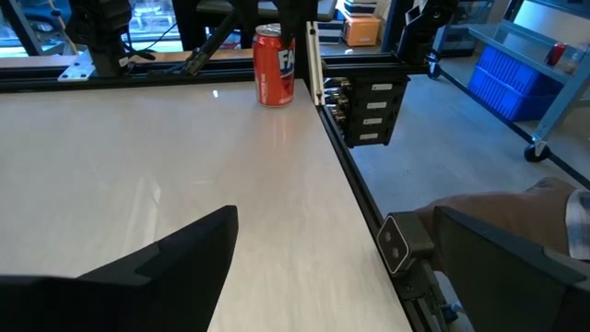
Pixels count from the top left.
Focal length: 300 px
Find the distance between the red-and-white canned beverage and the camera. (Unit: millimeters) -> 467 mm
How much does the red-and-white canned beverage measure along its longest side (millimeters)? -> 127 mm
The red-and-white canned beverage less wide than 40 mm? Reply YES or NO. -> NO
